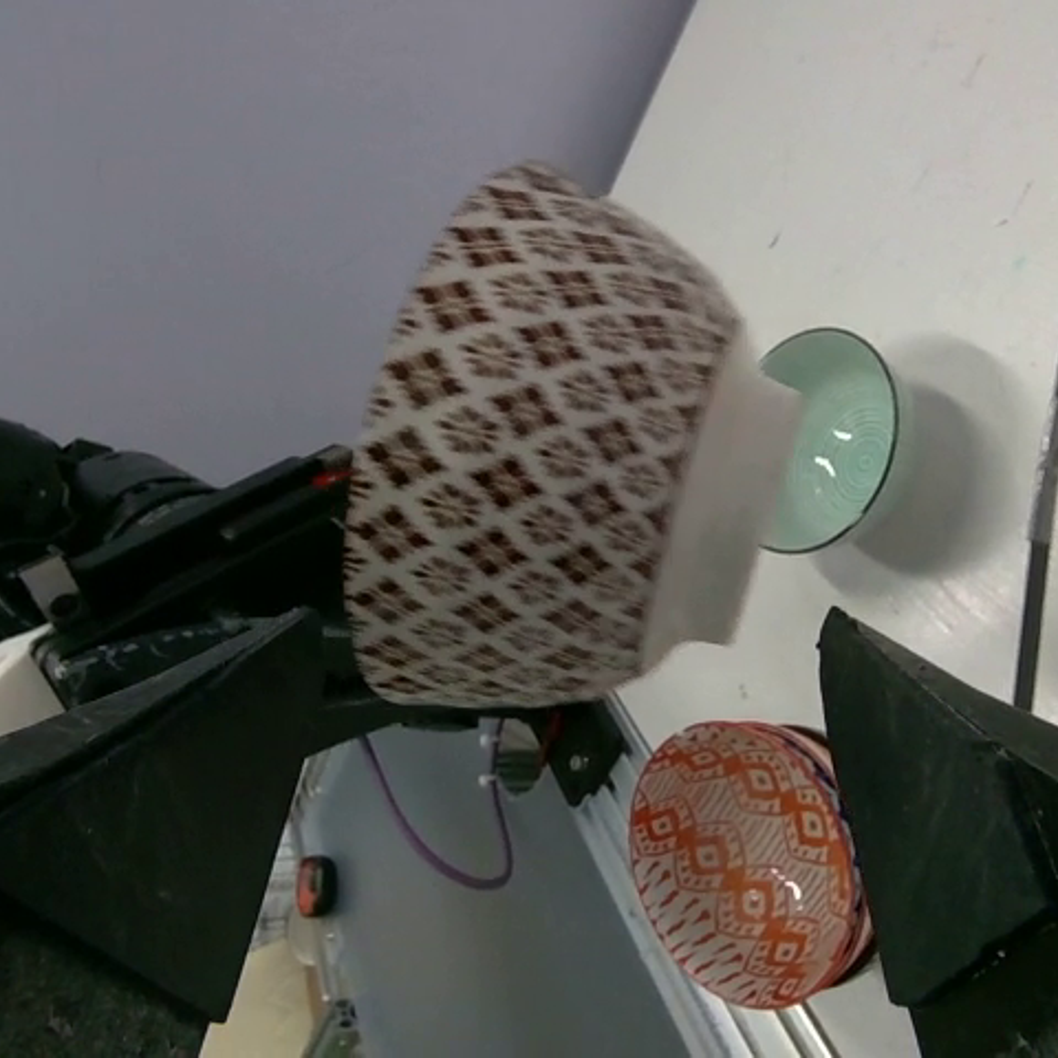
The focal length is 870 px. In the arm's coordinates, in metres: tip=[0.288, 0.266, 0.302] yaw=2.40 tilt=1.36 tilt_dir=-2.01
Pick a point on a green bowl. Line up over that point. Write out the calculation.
Green bowl: pixel (843, 450)
Going straight down, the gripper lands at: (568, 631)
Gap right in the picture ≈ -0.132 m (measured parallel to the ground, though from here the point appears right of the landing spot)
Gap up in the picture ≈ 0.146 m
Picture right, in the arm's axes = (cos(yaw), sin(yaw)) = (cos(2.40), sin(2.40)) = (-0.737, 0.675)
Picture up, in the arm's axes = (-sin(yaw), cos(yaw)) = (-0.675, -0.737)
Move = gap right · picture right + gap up · picture up = -0.132 · (-0.737, 0.675) + 0.146 · (-0.675, -0.737) = (-0.001, -0.197) m
Target = tip + move = (0.288, 0.266) + (-0.001, -0.197) = (0.287, 0.069) m
Distance to move = √((-0.001)² + (-0.197)²) = 0.197 m
Lined up already (within 0.02 m)? 0.197 ≥ 0.02, so no
